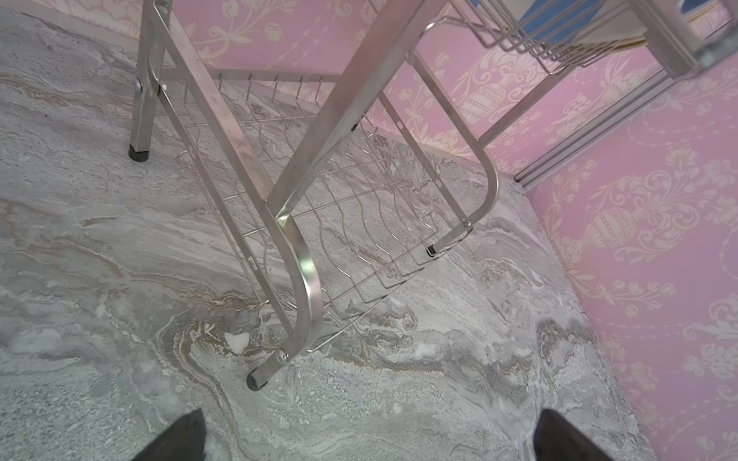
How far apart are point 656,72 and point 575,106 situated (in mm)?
158

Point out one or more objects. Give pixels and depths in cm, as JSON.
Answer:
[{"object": "dish rack", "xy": [306, 274], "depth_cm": 19.7}]

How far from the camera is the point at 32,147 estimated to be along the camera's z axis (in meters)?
0.279

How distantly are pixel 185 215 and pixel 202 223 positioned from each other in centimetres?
1.7

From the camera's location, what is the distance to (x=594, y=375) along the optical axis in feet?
2.053

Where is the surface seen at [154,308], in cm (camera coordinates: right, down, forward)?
(-17.3, 5.9, 27.5)

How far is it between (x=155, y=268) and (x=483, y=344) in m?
0.417

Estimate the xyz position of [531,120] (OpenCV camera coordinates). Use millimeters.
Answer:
(347, -220, 730)

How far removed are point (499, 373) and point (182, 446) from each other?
0.479m

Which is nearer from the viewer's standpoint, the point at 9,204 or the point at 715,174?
the point at 9,204

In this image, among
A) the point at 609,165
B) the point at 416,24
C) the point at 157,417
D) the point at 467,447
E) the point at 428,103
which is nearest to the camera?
the point at 416,24

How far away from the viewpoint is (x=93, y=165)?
0.301 meters

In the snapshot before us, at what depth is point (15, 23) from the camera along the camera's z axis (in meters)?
0.321

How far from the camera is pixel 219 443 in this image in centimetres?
25.6

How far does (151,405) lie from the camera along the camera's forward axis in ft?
0.801

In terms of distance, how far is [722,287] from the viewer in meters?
0.614

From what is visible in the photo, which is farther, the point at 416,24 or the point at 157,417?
the point at 157,417

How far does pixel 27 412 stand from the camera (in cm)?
20.8
